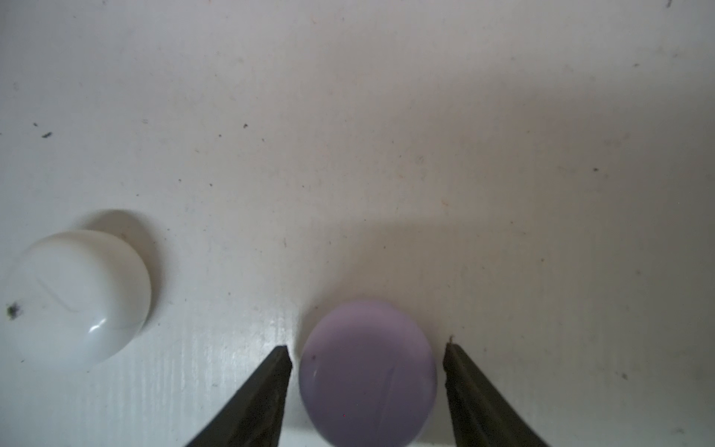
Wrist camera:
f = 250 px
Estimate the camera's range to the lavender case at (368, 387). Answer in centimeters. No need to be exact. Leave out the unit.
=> 8
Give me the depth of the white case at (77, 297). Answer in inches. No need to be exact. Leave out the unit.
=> 4
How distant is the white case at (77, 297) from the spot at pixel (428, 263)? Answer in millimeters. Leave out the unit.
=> 131
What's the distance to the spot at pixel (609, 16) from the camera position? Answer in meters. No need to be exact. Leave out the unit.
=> 0.11
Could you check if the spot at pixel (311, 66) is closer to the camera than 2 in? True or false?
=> false
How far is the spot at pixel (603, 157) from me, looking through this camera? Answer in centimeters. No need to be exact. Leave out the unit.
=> 10
